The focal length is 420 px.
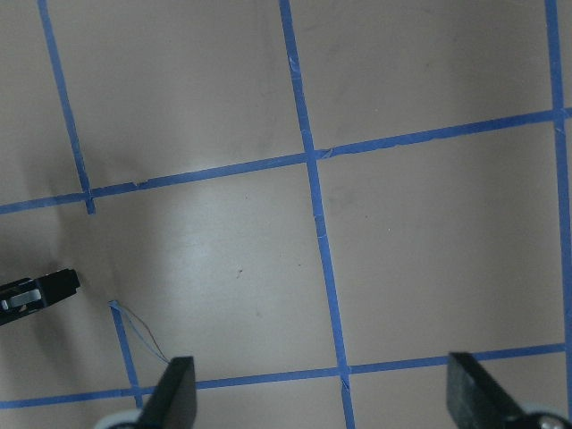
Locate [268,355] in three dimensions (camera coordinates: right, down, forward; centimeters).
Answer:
(-2.2, 15.8, 46.7)

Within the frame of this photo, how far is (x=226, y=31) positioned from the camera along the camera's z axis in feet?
1.33

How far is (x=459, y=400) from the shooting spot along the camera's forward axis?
0.439ft

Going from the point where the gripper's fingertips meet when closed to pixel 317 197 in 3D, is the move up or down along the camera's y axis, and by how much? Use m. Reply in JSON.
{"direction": "up", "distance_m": 0.076}

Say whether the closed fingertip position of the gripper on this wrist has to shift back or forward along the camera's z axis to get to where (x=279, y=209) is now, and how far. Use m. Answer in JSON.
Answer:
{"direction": "forward", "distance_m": 0.274}

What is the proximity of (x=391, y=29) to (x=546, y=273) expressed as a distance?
0.29 m

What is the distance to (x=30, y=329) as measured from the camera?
0.49m

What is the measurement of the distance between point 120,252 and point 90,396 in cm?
18.9

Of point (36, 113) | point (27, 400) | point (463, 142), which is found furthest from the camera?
point (27, 400)

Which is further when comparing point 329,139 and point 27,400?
point 27,400

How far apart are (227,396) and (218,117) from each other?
316 millimetres

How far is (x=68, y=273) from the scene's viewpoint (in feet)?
1.48

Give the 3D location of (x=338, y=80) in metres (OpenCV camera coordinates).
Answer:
(0.049, -0.130, 0.405)

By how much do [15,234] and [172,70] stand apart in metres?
0.26

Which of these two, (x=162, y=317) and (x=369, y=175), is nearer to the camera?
(x=369, y=175)

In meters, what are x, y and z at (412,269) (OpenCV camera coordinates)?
(0.130, 0.057, 0.433)

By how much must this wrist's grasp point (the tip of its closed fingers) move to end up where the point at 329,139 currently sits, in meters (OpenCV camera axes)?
(0.030, -0.132, 0.256)

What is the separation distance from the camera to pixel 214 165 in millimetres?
432

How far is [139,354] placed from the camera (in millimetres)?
482

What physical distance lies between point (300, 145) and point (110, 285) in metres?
0.27

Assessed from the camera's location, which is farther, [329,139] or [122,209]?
[122,209]

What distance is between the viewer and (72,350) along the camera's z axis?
490 millimetres

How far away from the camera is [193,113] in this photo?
0.42 meters

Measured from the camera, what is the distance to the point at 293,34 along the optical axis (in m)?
0.40

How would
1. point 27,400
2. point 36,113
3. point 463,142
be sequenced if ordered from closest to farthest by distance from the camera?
point 463,142 < point 36,113 < point 27,400

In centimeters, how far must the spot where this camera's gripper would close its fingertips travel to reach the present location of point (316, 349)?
31.5

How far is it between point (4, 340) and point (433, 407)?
507 mm
